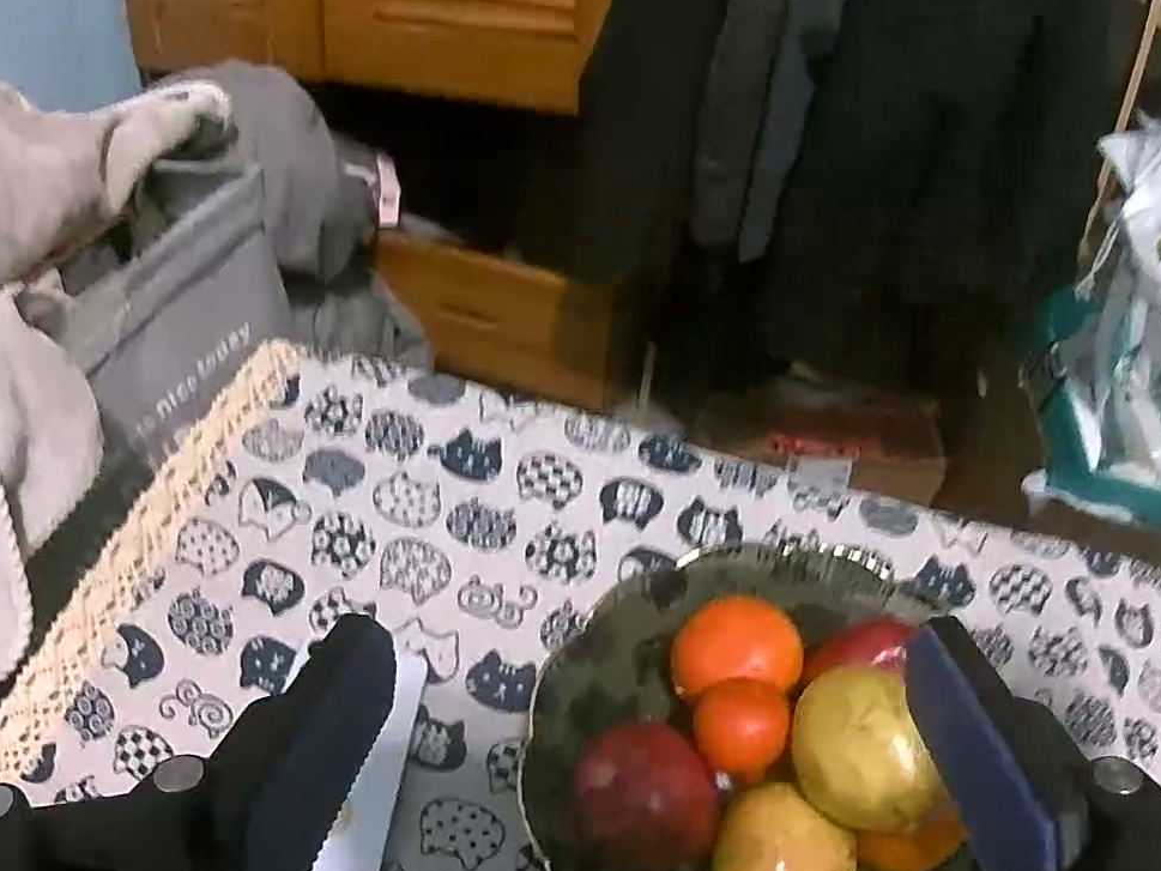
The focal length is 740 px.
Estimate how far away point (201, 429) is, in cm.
42.7
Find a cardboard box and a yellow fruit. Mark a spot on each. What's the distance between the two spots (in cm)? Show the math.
Cardboard box: pixel (880, 442), depth: about 83.2 cm
Yellow fruit: pixel (780, 864), depth: about 25.9 cm
Difference in the image plane: about 26.9 cm
Depth difference = 83.2 - 25.9 = 57.3 cm
Distance = sqrt(difference in the image plane^2 + depth difference^2) = sqrt(26.9^2 + 57.3^2) = 63.3 cm
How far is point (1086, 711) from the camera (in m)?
0.35
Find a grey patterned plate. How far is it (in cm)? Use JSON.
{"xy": [606, 675], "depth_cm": 38.2}
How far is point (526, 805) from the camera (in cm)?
28.1
